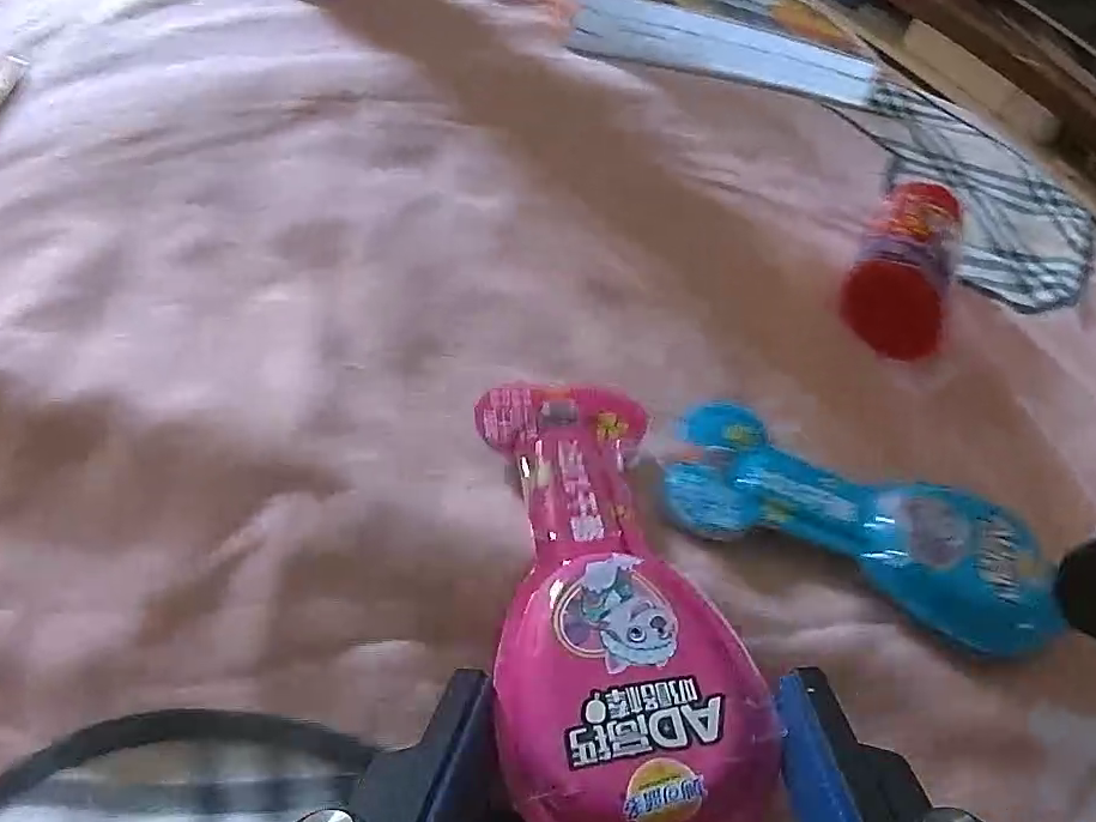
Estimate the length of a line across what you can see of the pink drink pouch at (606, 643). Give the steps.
True span ≈ 3.9 cm
Opposite edges: (495, 651), (737, 635)
Apparent span = sqrt((737 - 495)^2 + (651 - 635)^2) = 243 px
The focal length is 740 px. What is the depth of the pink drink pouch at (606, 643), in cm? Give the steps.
Distance = focal length * true span / apparent span = 740 * 3.9 / 243 = 11.9 cm
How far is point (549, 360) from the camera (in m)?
0.170
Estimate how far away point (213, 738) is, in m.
0.105
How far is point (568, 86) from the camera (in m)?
0.251
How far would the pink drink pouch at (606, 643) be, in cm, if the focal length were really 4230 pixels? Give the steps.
Distance = focal length * true span / apparent span = 4230 * 3.9 / 243 = 67.9 cm
